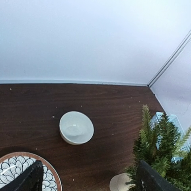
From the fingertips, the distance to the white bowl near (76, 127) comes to 38.9 centimetres.
